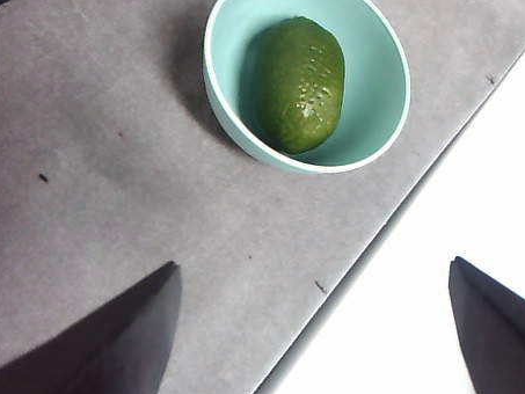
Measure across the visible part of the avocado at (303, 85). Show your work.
Physical size: about 5.1 cm
Edges: (253, 83), (343, 88)
Size in pixels = sqrt((343 - 253)^2 + (88 - 83)^2) = 90 px
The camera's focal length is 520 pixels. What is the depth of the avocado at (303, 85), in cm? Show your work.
Depth = focal length * physical size / size in pixels = 520 * 5.1 / 90 = 29.5 cm
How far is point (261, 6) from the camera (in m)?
0.306
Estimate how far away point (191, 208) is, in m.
0.287
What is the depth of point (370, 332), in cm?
31.1
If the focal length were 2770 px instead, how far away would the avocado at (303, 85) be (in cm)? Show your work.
Depth = focal length * physical size / size in pixels = 2770 * 5.1 / 90 = 157.0 cm
